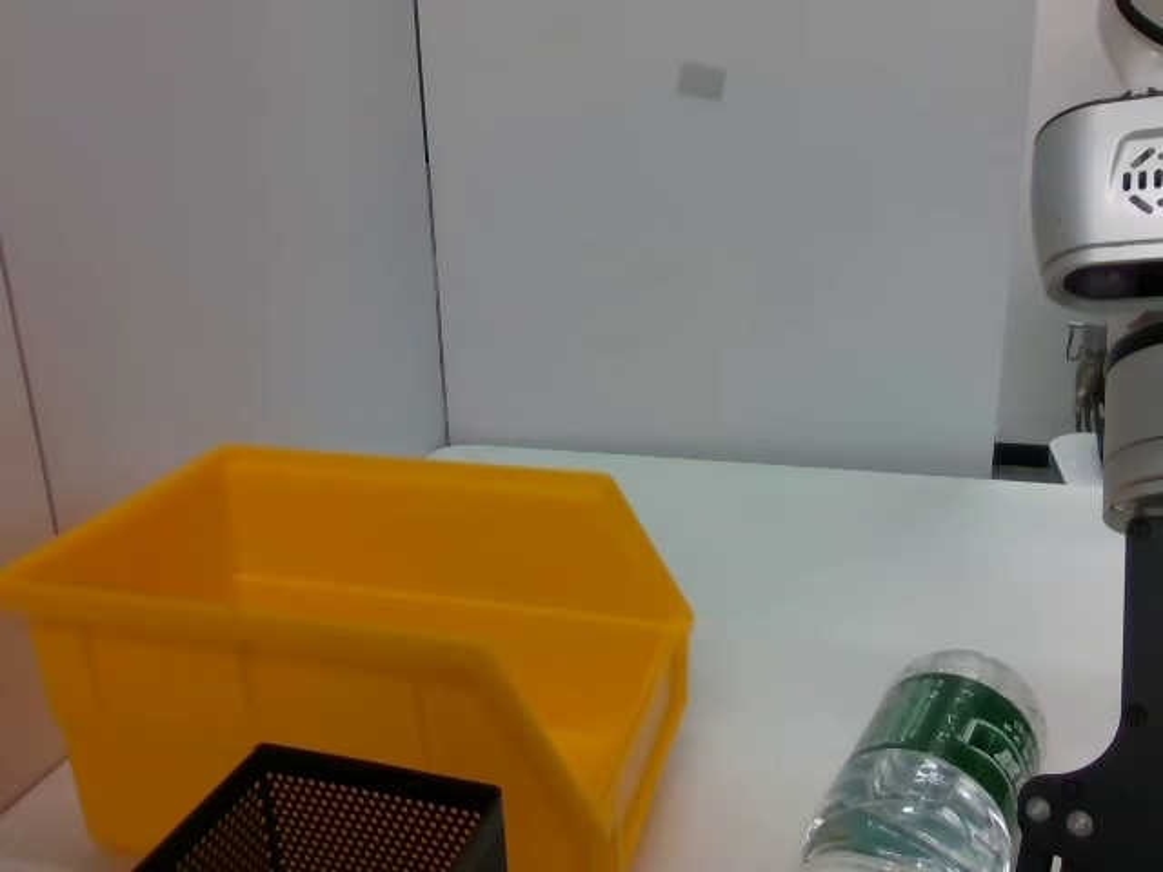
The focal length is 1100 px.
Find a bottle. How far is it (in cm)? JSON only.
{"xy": [927, 772], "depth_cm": 36.4}
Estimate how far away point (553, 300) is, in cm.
80.9
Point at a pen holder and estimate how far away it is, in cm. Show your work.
Location: (329, 827)
Opposite edges: (197, 808), (502, 808)
Size in the image = 502 - 197 = 305 px
Actual size ≈ 7.6 cm
Depth = focal length · actual size / size in the image = 1100 · 7.6 / 305 = 27.4 cm
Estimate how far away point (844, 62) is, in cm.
70.5
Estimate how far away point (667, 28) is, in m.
0.727
